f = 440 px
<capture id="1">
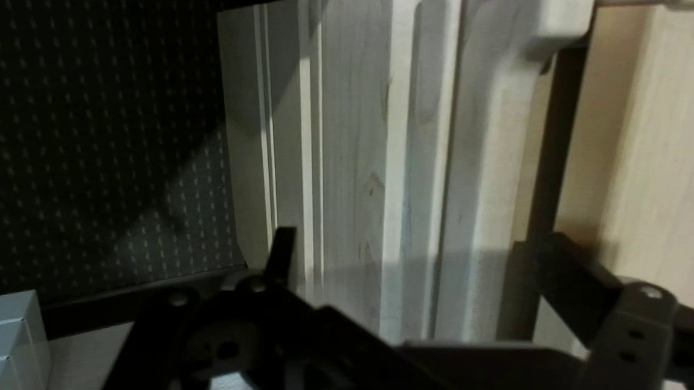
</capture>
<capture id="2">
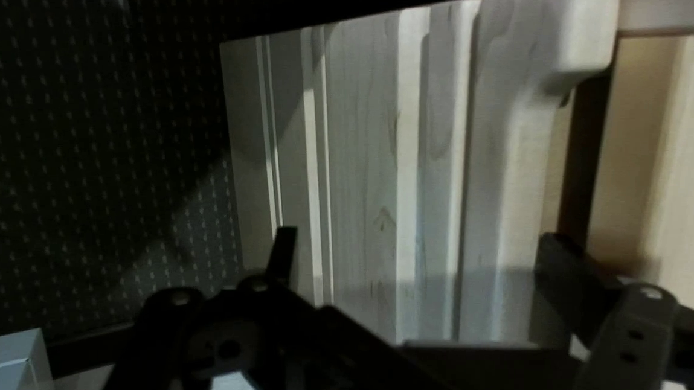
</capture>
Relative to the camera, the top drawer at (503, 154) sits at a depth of 15.3 centimetres.
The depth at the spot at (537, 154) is 15.0 centimetres.
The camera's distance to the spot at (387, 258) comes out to 24.9 centimetres.
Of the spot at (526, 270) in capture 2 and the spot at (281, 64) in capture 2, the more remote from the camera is the spot at (281, 64) in capture 2.
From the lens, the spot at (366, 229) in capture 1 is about 27.4 centimetres away.
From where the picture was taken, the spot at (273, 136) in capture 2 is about 45.0 centimetres away.
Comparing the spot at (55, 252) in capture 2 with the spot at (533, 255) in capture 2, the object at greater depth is the spot at (55, 252) in capture 2.
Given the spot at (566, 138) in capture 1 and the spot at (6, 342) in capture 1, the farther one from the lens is the spot at (6, 342) in capture 1.
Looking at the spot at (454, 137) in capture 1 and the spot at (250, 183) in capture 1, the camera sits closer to the spot at (454, 137) in capture 1.
